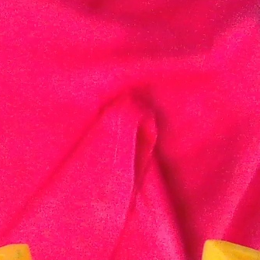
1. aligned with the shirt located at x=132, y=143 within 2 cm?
Yes
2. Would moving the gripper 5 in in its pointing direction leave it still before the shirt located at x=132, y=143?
No
